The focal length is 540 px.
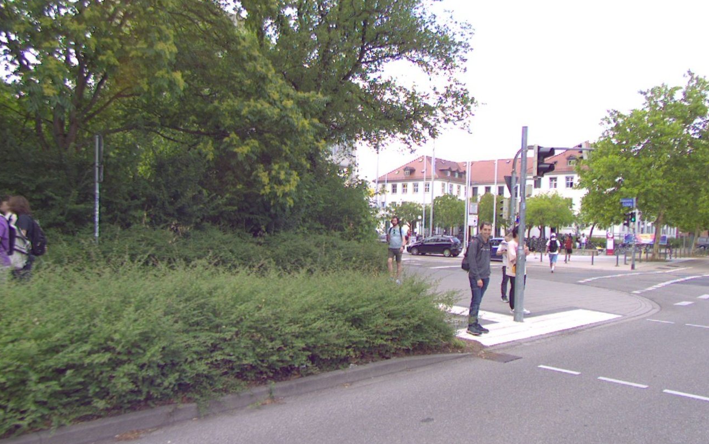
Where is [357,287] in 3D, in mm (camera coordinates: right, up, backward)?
(19, -726, -6261)

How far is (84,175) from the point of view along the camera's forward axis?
437 inches

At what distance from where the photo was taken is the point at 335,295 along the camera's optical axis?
20.5ft

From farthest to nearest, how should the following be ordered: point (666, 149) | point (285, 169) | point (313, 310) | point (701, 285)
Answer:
point (666, 149) → point (701, 285) → point (285, 169) → point (313, 310)

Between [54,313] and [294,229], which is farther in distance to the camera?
[294,229]

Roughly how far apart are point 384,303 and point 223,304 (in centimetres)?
220

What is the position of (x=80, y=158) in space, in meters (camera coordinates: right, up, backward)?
(-5.91, 1.31, -11.21)

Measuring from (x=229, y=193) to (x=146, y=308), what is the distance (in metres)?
9.01

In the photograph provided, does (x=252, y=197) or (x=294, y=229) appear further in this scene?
(x=252, y=197)

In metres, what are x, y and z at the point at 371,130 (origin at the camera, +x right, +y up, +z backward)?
(0.67, 3.81, -23.97)

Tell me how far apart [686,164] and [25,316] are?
41591mm

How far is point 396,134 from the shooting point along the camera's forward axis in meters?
24.2

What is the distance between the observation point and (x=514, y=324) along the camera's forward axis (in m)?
9.60

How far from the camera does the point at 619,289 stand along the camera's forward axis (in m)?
17.9

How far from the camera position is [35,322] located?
12.9 feet

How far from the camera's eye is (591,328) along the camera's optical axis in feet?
31.6

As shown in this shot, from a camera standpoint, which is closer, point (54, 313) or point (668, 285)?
point (54, 313)

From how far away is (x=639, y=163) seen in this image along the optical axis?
36.7 m

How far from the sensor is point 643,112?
37722 millimetres

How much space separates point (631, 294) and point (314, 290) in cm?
1309

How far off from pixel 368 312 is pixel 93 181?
24.6 ft

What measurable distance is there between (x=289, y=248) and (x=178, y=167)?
3.32m

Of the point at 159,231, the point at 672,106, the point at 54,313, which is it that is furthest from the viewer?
the point at 672,106
